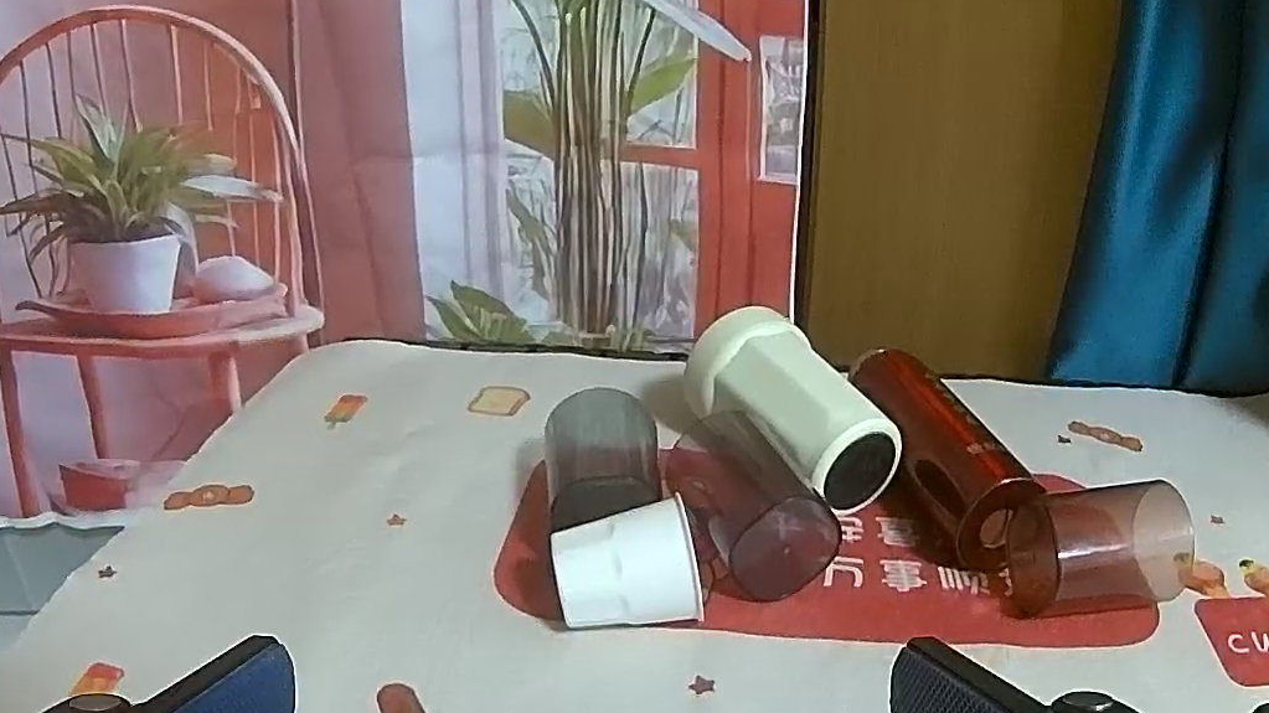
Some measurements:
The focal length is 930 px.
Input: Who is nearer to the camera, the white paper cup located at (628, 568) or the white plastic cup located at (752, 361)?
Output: white paper cup
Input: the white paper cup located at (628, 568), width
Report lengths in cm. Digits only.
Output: 7
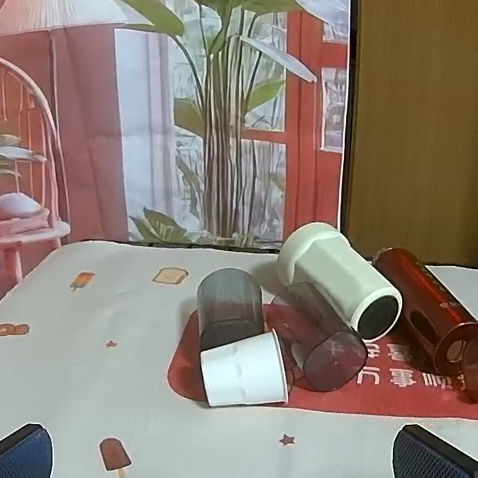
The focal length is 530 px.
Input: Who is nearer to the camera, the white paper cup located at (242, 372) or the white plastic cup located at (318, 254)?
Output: white paper cup
